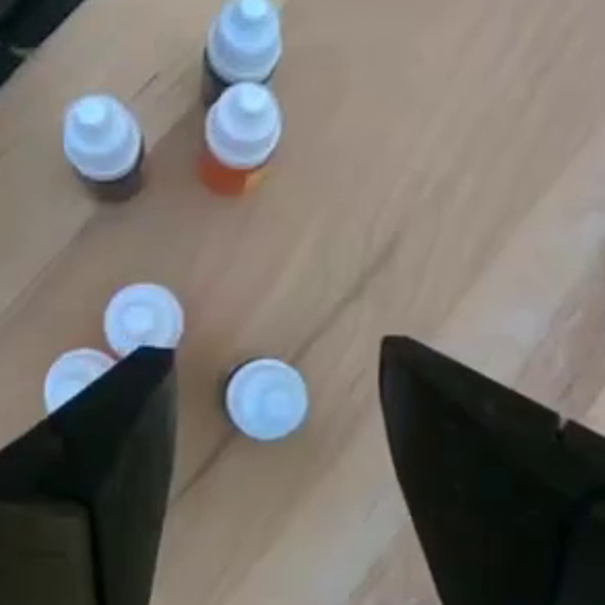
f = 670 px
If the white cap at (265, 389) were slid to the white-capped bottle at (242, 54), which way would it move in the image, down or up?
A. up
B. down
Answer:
A. up
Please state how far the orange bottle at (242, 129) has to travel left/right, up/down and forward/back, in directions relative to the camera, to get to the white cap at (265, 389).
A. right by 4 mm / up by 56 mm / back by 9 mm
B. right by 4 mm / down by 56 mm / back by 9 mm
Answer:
B. right by 4 mm / down by 56 mm / back by 9 mm
